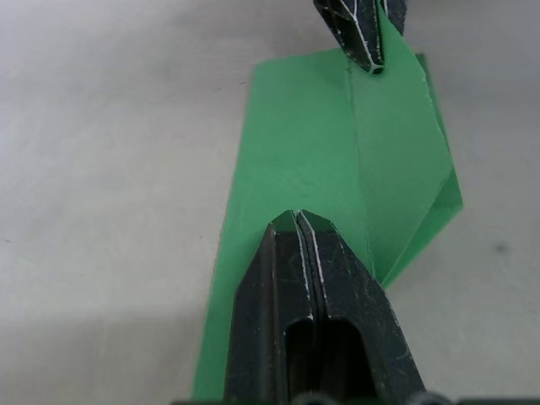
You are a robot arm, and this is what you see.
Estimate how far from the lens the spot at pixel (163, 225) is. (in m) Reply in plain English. Judging by eye, the spot at pixel (163, 225) is 0.108 meters from the camera.
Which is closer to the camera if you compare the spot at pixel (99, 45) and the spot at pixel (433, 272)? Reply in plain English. In this photo, of the spot at pixel (99, 45) and the spot at pixel (433, 272), the one closer to the camera is the spot at pixel (433, 272).
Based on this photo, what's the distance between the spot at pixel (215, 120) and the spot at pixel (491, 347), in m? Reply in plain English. The real-world distance between the spot at pixel (215, 120) and the spot at pixel (491, 347) is approximately 0.116 meters.
